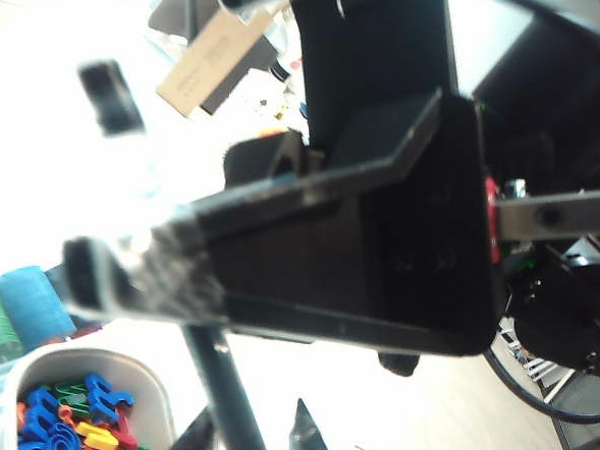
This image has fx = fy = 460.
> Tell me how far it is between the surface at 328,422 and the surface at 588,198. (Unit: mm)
491
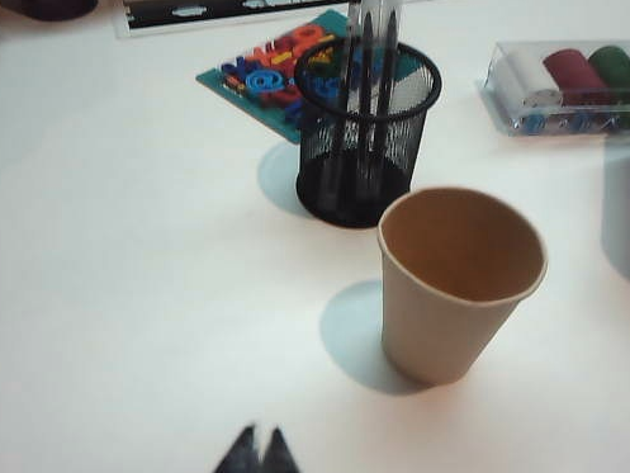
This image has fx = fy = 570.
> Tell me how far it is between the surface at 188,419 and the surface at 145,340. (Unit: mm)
56
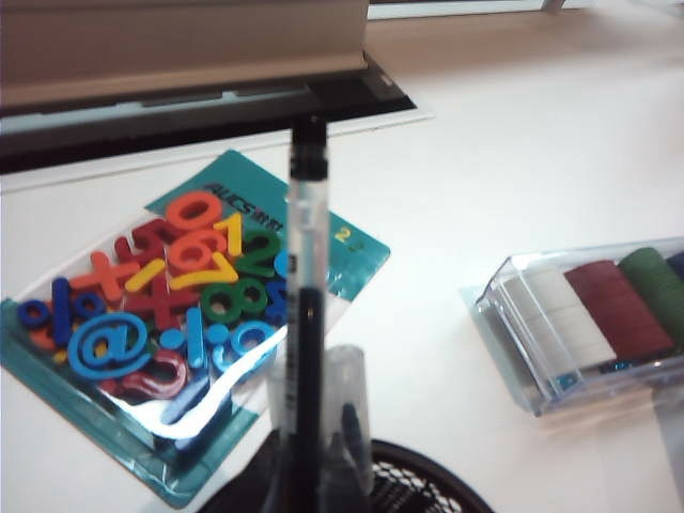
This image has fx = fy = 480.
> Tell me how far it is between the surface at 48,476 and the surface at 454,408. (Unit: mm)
179
